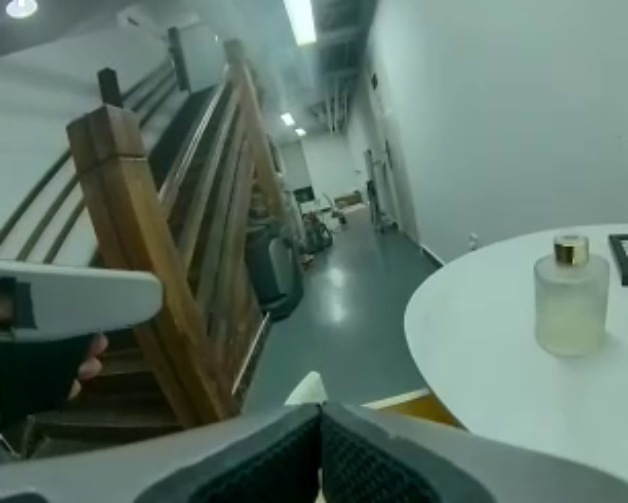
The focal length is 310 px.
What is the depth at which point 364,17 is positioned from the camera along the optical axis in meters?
2.497

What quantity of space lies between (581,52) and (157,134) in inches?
151.93

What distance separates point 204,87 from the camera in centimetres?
420.5

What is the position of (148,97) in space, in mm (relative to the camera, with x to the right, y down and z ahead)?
(-1984, -1846, 3283)

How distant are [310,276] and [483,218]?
1870 millimetres

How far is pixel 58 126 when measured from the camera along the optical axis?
6.553 ft

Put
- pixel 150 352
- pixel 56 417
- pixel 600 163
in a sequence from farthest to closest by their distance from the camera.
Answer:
pixel 56 417, pixel 150 352, pixel 600 163

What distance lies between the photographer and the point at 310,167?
4442 millimetres

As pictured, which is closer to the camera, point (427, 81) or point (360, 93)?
point (427, 81)

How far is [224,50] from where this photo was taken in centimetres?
239.2

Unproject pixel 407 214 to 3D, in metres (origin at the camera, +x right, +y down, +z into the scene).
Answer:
(0.934, -0.372, 3.025)

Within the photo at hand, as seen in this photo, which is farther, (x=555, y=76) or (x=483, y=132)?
(x=483, y=132)

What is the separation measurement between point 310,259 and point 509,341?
9.839 feet

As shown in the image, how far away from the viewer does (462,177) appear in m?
1.467

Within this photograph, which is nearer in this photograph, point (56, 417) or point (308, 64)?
point (56, 417)

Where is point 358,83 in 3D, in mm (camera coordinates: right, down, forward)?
(565, -2197, 3749)

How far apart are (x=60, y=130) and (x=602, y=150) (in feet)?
10.379

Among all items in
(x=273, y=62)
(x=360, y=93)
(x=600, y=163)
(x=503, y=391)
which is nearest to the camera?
(x=503, y=391)

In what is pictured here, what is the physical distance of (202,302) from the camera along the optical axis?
1.176m

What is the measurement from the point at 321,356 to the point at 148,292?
1597 mm

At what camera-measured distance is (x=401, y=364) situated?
1.400 m

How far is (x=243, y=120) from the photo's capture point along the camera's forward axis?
7.899ft

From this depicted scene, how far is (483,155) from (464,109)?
22.9cm
